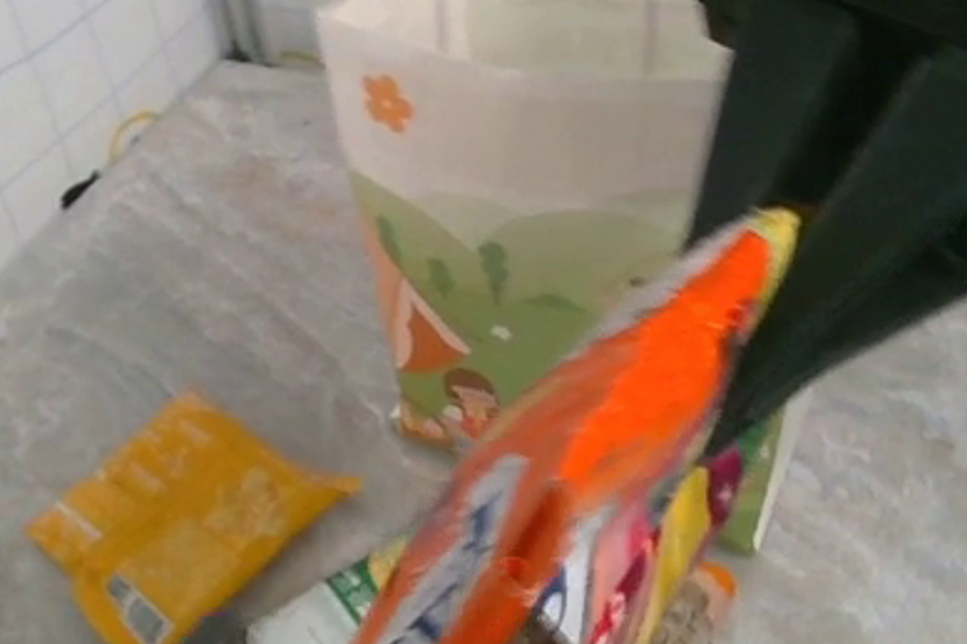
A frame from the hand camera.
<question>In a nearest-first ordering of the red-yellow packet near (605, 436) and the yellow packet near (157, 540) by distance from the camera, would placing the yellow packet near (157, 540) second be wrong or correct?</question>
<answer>Correct.</answer>
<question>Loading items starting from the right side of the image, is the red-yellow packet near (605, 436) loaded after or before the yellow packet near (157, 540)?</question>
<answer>Before.</answer>
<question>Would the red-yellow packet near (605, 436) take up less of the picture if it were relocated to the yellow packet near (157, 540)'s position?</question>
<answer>Yes.</answer>
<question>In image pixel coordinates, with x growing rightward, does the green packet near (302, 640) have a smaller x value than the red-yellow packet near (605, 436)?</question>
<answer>Yes.</answer>
